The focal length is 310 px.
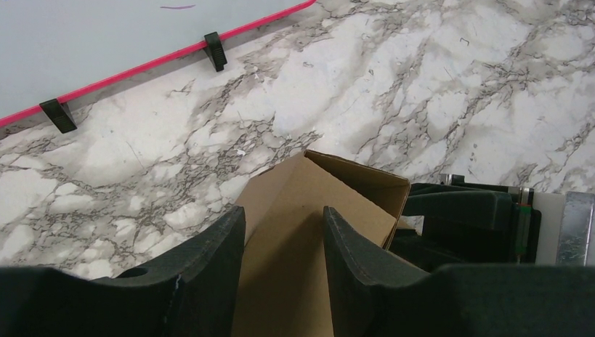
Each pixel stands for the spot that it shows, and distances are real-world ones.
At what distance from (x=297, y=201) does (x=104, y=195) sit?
0.23 meters

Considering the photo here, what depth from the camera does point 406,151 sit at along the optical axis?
37.6 cm

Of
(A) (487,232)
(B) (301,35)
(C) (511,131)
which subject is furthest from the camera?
(C) (511,131)

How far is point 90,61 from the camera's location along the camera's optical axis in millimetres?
268

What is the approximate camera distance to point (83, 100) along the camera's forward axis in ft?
0.99

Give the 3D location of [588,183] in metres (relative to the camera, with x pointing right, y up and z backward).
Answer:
(0.413, -0.021, -0.439)

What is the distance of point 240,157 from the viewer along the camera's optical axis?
32.9 cm

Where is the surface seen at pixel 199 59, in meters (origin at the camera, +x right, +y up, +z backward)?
(-0.103, 0.114, -0.332)

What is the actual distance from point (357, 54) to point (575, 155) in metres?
0.35

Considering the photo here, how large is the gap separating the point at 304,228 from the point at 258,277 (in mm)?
31

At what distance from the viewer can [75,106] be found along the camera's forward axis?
0.978 feet

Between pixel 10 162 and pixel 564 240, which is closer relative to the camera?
pixel 564 240

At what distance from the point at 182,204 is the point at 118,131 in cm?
9.4

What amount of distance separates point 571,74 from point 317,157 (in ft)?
1.65

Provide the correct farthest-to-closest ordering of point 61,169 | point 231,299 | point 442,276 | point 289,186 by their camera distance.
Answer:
1. point 61,169
2. point 289,186
3. point 231,299
4. point 442,276

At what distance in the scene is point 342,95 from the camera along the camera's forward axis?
0.37m

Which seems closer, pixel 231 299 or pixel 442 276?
pixel 442 276

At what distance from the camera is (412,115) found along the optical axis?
15.17 inches

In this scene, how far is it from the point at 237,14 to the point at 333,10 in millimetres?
130

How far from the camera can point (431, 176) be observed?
0.38 m

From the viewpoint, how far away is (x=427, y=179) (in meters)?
0.38

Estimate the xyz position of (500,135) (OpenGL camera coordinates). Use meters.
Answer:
(0.270, 0.044, -0.414)

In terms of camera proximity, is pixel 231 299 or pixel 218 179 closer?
pixel 231 299
